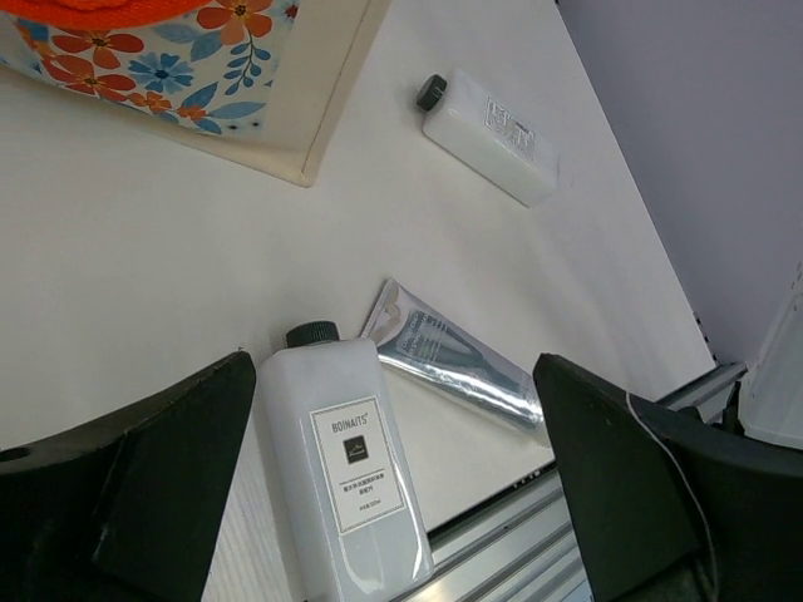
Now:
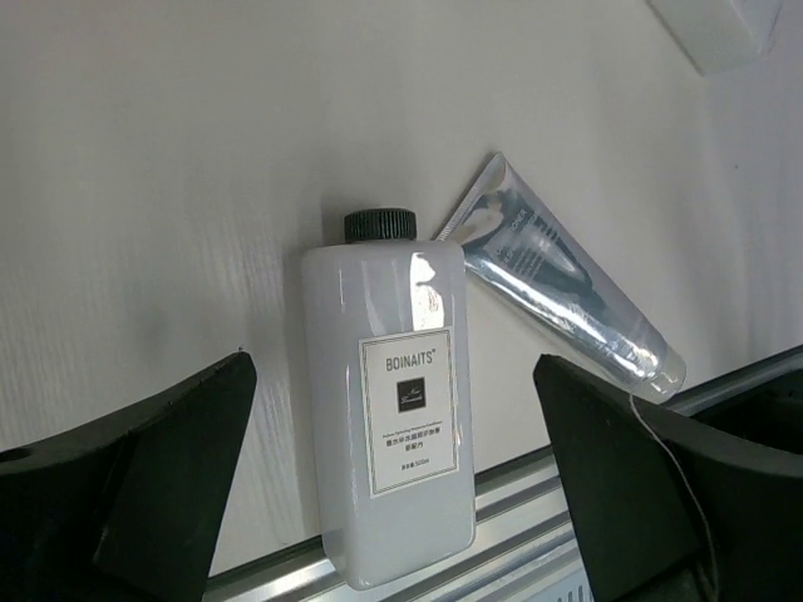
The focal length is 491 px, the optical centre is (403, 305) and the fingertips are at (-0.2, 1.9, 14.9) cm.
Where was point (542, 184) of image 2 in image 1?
[427, 295]
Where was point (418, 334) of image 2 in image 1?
[352, 403]
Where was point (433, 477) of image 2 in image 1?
[386, 515]
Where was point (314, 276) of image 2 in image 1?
[269, 375]
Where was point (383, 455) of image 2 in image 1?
[342, 500]
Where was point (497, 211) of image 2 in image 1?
[398, 317]
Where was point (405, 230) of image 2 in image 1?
[330, 333]
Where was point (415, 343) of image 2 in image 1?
[351, 410]
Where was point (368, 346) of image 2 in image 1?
[316, 416]
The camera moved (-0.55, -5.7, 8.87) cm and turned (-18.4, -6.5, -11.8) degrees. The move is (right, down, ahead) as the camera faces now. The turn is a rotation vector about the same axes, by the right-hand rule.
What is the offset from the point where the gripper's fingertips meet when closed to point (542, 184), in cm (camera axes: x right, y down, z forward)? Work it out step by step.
Match in image 1: (427, 295)
Lens distortion: small
Without the rotation = (427, 295) rotated by (18.4, 6.5, 11.8) degrees = (505, 142)
Shift in y = 142 - 184 = -42 px
Pixels from centre = 142 - 305 = -163 px
Depth = (focal length * move down - pixels from centre * move ahead) / shift = (491 * (-5.7) - (-163) * 8.87) / (-42) = (-2798.7 - (-1445.81)) / (-42) = -1352.89 / (-42) = 32.2 cm
Right of the camera = (x - centre x) * depth / focal length = (542 - 403) * 32.2 / 491 = 9.1 cm
Down from the camera = (y - centre y) * depth / focal length = (184 - 305) * 32.2 / 491 = -7.9 cm
Offset = (right, down, depth) - fingertips = (9.1, -7.9, 32.2) - (-0.2, 1.9, 14.9) = (9.3, -9.8, 17.3) cm
Between the fingers? no
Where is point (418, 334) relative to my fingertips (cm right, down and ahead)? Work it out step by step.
Match in image 1: (352, 403)
Lens distortion: small
Without the rotation = (352, 403) rotated by (18.4, 6.5, 11.8) degrees = (406, 238)
Shift in y = 238 - 334 = -96 px
Pixels from centre = 238 - 305 = -67 px
Depth = (focal length * move down - pixels from centre * move ahead) / shift = (491 * (-5.7) - (-67) * 8.87) / (-96) = (-2798.7 - (-594.29)) / (-96) = -2204.41 / (-96) = 23.0 cm
Right of the camera = (x - centre x) * depth / focal length = (418 - 403) * 23.0 / 491 = 0.7 cm
Down from the camera = (y - centre y) * depth / focal length = (334 - 305) * 23.0 / 491 = 1.4 cm
Offset = (right, down, depth) - fingertips = (0.7, 1.4, 23.0) - (-0.2, 1.9, 14.9) = (0.9, -0.5, 8.1) cm
Between the fingers? no
